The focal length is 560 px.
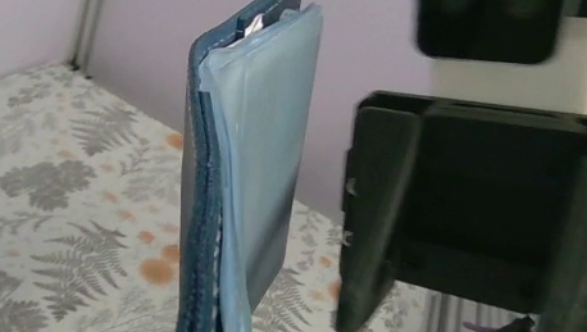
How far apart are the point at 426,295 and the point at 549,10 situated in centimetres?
68.8

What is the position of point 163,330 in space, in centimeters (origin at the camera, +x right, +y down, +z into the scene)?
(-13.6, 17.1, 55.7)

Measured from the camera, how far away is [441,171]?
199mm

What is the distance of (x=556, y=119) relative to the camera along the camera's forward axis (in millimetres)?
187

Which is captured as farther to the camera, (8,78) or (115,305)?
(8,78)

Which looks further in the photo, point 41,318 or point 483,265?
point 41,318

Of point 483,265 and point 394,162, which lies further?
point 483,265

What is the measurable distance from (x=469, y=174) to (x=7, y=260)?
0.502 m

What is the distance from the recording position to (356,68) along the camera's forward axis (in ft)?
2.793

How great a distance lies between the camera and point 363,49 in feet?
2.744

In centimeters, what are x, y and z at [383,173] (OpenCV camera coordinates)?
(2.7, 0.3, 17.5)

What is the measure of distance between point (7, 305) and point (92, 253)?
0.120 m

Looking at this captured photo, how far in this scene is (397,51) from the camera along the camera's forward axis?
82.6 cm

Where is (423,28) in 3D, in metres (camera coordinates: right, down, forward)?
(0.041, -0.044, 0.191)

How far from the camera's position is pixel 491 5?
17.8cm

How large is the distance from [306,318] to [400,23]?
426 millimetres

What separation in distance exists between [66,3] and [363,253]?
2.798ft

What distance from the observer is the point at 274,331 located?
0.625m

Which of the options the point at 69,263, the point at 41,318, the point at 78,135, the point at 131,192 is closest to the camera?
the point at 41,318

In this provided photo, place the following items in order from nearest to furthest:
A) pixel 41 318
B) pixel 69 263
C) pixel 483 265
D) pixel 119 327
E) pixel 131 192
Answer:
pixel 483 265
pixel 41 318
pixel 119 327
pixel 69 263
pixel 131 192

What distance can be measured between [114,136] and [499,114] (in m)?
0.695

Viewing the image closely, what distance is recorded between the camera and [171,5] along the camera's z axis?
2.916 feet

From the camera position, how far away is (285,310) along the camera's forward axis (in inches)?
26.03
